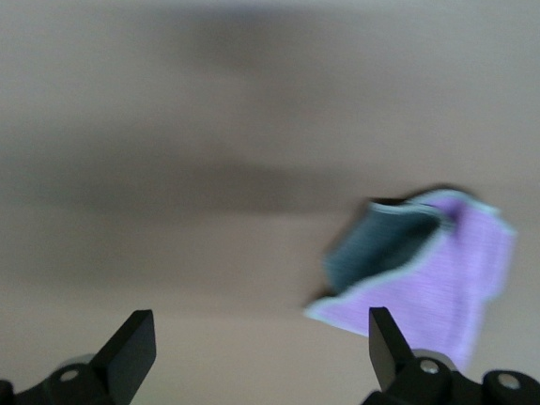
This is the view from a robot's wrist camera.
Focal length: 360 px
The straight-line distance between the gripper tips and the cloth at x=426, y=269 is 12.8 centimeters.
